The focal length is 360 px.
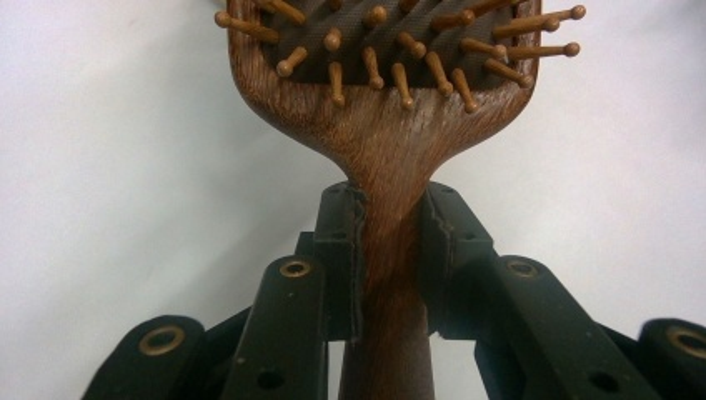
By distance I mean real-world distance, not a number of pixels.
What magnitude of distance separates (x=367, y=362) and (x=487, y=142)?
165mm

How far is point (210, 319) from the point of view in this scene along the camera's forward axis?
168 millimetres

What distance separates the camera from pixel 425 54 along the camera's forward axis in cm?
8.3

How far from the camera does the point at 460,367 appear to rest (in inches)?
6.71

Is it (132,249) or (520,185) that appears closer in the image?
(132,249)

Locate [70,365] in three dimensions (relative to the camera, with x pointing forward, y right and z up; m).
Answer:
(0.157, -0.124, -0.072)

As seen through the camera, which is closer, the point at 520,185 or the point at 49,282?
the point at 49,282

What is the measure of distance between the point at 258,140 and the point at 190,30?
0.288 feet

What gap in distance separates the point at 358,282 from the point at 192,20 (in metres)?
0.22

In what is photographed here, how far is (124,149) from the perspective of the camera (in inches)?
7.54

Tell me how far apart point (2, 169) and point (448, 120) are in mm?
223

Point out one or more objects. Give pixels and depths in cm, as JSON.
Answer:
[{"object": "hairbrush", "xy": [392, 159], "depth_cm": 8.5}]

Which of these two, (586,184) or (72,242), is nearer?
(72,242)

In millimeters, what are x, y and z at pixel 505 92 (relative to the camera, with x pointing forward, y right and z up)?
(86, 36, 26)

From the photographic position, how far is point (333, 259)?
0.239 ft

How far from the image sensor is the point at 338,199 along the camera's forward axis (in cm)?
8.9

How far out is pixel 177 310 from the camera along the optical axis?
168 mm

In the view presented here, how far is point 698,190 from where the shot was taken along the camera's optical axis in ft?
0.70
